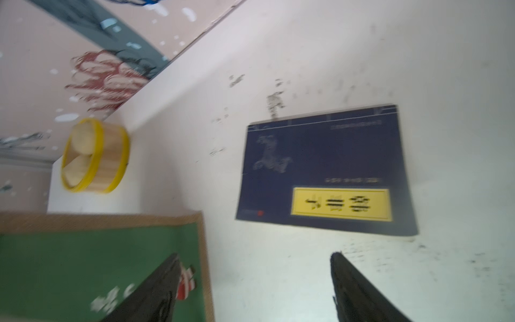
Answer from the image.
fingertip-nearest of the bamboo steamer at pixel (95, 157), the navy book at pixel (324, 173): The navy book
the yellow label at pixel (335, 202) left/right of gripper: Right
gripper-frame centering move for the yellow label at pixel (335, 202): 0.082 meters to the right, 0.035 meters down
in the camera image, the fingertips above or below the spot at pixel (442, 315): Above
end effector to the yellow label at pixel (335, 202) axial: 0.088 meters
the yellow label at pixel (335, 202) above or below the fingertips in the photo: Above
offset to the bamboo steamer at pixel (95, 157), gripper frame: 0.335 meters to the left, 0.075 meters down, 0.270 meters forward
